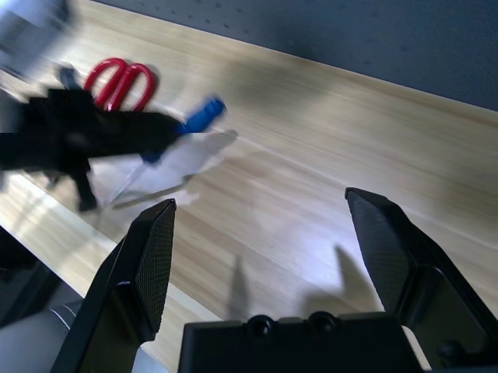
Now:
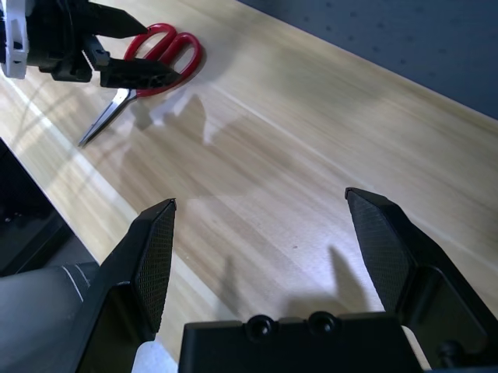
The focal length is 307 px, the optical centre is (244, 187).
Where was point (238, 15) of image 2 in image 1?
[182, 38]
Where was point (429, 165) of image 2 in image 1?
[383, 147]
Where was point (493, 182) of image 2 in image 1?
[441, 152]
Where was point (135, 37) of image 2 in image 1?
[87, 74]
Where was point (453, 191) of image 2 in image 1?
[408, 167]
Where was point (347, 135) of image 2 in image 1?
[304, 133]
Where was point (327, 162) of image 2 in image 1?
[290, 162]
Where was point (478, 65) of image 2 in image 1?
[404, 50]
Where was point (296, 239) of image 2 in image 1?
[274, 240]
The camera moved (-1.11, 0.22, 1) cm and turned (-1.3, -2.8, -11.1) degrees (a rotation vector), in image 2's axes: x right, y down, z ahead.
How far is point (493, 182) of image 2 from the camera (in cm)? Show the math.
Match in image 1: (441, 152)
Lens distortion: small
Without the rotation = (441, 152) rotated by (1.3, 2.8, 11.1) degrees = (467, 185)
Parallax in x = 467 - 493 = -26 px
Pixels from centre = 467 - 244 = 223 px
Depth = (focal length * move right - pixels from centre * move ahead) / parallax = (307 * (-1.11) - 223 * 1) / (-26) = (-340.77 - 223) / (-26) = -563.77 / (-26) = 21.7 cm
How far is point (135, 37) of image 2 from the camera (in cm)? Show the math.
Match in image 1: (87, 74)
Lens distortion: small
Without the rotation = (87, 74) rotated by (1.3, 2.8, 11.1) degrees = (129, 42)
Parallax in x = 129 - 135 = -6 px, too small to triangulate
Depth by eye ~ 34.2 cm
